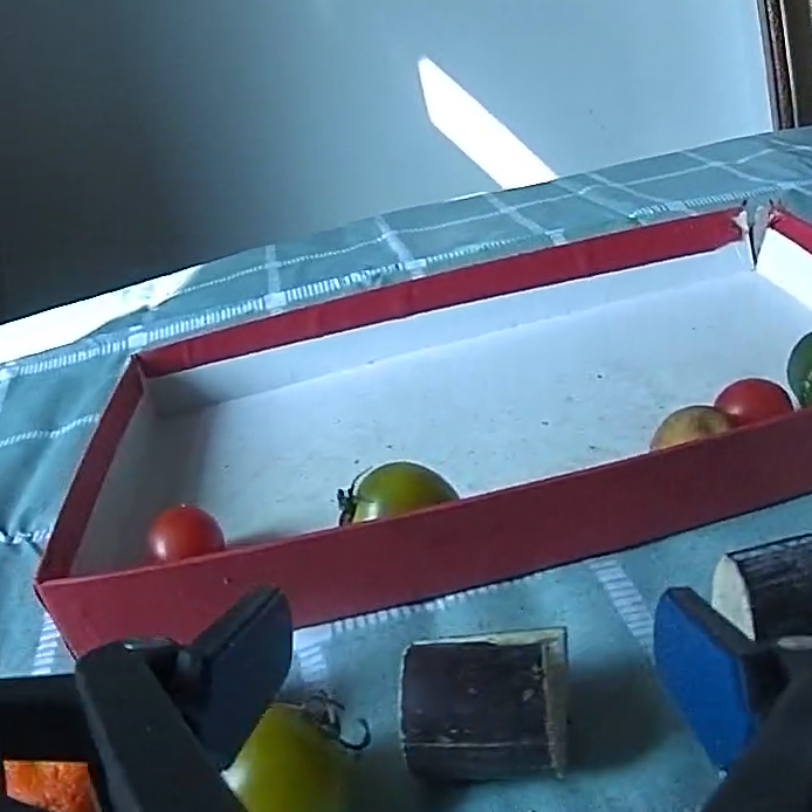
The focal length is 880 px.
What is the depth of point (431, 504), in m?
0.23
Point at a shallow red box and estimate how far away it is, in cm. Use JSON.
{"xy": [529, 374], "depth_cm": 37.0}
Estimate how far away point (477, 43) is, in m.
1.09
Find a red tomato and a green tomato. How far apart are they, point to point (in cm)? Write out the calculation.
Red tomato: pixel (178, 534), depth: about 26.3 cm
Green tomato: pixel (385, 490), depth: about 24.7 cm
Offset in the image plane: about 7.0 cm
Depth offset = 26.3 - 24.7 = 1.6 cm
Distance = sqrt(offset in the image plane^2 + depth offset^2) = sqrt(7.0^2 + 1.6^2) = 7.2 cm
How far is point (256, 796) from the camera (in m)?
0.16
